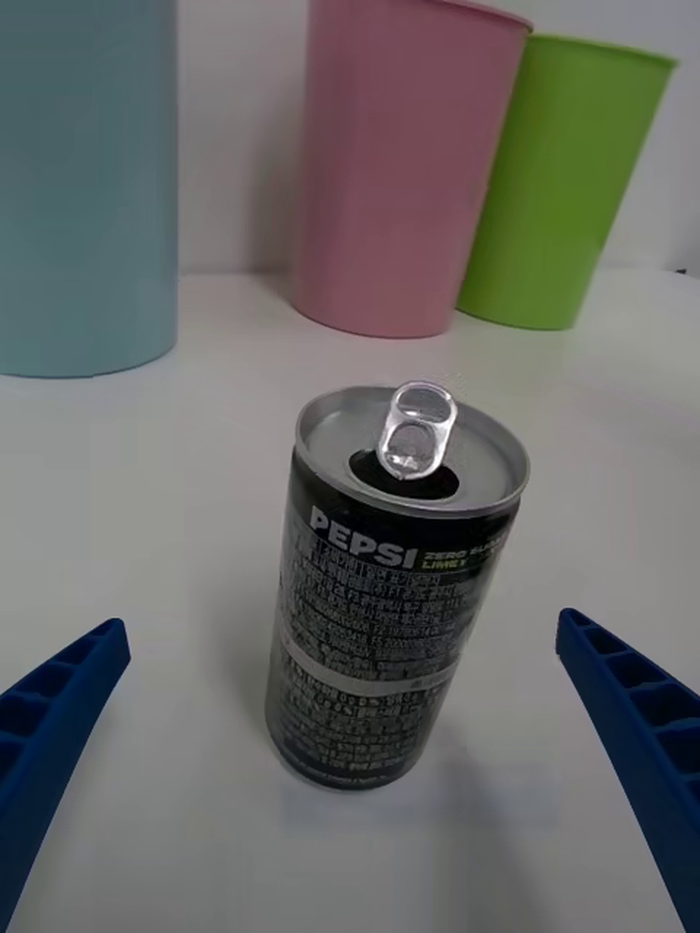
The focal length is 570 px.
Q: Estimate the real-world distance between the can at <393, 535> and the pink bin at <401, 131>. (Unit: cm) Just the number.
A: 36.7
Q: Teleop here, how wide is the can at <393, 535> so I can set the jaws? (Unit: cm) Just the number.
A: 4.8
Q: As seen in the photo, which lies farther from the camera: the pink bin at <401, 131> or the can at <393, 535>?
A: pink bin
